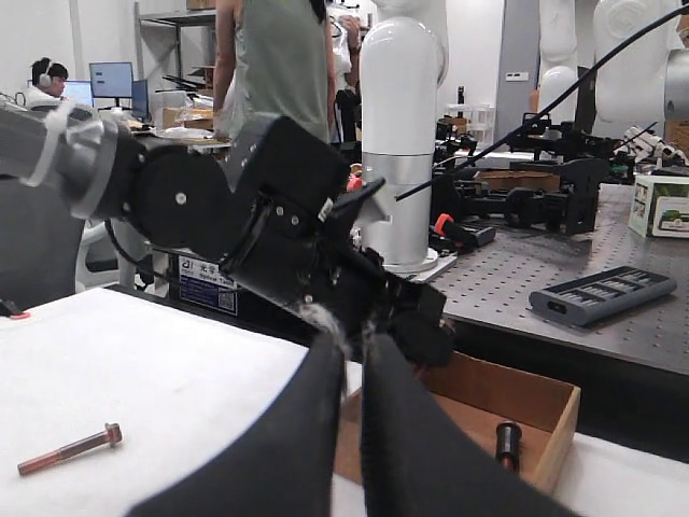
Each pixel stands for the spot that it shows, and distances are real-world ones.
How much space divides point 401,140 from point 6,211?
839mm

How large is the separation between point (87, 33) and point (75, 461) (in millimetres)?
4150

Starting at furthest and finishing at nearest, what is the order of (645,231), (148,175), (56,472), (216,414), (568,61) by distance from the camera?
(568,61) > (645,231) > (216,414) > (56,472) > (148,175)

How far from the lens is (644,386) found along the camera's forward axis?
476 millimetres

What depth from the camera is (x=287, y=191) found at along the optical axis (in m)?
0.343

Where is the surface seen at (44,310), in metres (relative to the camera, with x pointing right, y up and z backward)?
(-0.418, -0.104, -0.722)

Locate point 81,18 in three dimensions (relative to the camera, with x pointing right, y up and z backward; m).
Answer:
(-1.932, 1.543, -3.791)

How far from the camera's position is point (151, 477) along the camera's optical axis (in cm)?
40.4

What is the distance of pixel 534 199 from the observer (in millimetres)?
967

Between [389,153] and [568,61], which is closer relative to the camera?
[389,153]

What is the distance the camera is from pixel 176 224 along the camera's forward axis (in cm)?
32.0

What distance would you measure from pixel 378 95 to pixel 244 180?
14.65 inches

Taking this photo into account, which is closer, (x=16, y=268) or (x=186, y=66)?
(x=16, y=268)

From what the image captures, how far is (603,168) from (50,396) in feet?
2.928

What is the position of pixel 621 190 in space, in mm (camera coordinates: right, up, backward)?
(744, 121, -1451)

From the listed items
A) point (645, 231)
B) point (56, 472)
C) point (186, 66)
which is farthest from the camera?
point (186, 66)

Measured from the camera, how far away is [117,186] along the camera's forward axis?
1.016ft

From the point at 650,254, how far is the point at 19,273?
3.789 feet

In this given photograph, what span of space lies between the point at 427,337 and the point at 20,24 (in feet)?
13.196

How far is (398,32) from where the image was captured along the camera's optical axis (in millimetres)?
634

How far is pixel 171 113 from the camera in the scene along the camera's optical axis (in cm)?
349.0

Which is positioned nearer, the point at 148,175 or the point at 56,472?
the point at 148,175

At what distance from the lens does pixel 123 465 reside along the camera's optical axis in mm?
416
